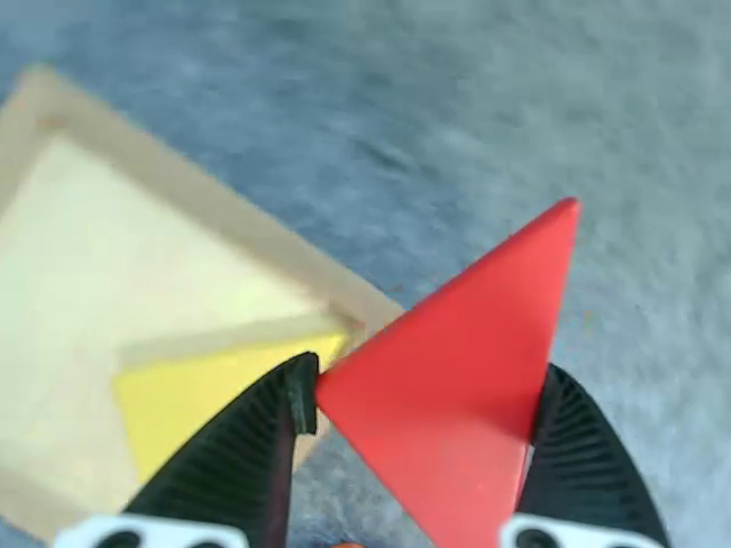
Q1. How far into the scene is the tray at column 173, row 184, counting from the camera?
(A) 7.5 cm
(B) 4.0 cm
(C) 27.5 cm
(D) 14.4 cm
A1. (D)

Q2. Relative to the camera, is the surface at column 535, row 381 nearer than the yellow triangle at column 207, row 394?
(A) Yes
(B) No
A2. (A)

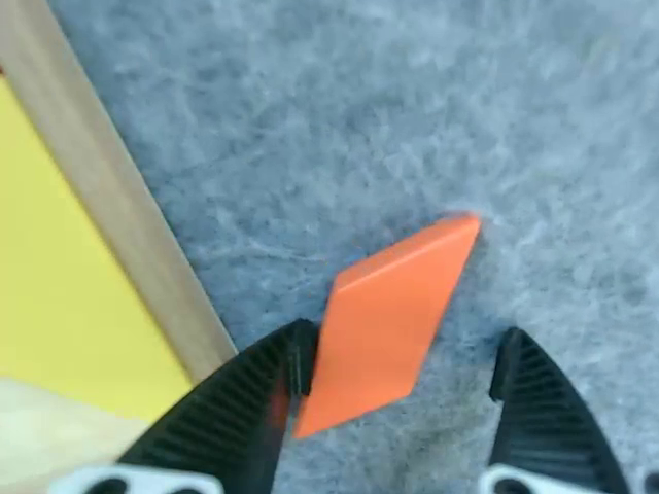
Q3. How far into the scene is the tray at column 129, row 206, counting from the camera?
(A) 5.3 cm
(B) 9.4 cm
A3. (B)

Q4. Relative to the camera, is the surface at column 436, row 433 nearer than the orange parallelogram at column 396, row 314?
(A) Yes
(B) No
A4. (B)

